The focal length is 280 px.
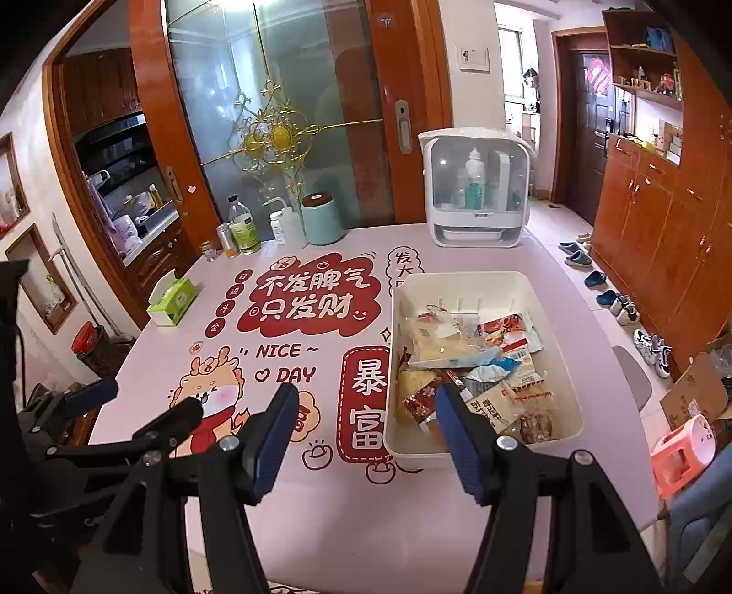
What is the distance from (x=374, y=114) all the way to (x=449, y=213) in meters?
0.350

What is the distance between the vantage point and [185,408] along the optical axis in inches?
4.63

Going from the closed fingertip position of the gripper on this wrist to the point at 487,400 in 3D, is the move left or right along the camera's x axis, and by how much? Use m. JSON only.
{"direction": "right", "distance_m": 0.148}

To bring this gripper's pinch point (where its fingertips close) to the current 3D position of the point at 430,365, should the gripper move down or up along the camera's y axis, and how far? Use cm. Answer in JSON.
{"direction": "down", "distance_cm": 2.7}

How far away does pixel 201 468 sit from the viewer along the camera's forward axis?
6.6cm

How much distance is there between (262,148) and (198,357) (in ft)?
1.972

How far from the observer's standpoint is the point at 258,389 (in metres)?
0.438

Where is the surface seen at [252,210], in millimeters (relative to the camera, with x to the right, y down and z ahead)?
(-371, -338, 815)

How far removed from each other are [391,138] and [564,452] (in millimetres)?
786

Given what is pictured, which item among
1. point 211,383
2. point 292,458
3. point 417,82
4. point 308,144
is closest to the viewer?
point 292,458

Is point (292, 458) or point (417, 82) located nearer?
point (292, 458)

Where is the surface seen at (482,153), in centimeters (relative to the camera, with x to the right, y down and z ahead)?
(26.6, -36.8, 52.4)

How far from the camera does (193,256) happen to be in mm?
1665

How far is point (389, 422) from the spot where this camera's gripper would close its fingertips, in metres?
0.192

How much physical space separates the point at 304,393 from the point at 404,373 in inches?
6.56

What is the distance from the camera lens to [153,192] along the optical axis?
4.372 feet

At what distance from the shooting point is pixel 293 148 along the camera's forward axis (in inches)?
26.47

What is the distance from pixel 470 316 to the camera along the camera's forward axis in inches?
18.68

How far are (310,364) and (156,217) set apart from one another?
1683mm

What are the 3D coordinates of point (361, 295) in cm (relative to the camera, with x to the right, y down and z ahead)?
(-1.0, -3.9, 57.8)

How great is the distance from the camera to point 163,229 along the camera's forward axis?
1.363 meters

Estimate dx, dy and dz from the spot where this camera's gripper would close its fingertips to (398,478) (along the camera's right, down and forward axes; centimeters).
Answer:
(3.9, 17.1, 18.0)

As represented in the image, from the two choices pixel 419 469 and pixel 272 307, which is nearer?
pixel 419 469

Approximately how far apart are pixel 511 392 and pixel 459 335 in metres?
0.105

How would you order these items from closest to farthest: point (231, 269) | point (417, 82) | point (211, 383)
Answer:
point (211, 383) → point (417, 82) → point (231, 269)

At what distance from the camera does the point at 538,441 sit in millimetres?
261

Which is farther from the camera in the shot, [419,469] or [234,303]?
[234,303]
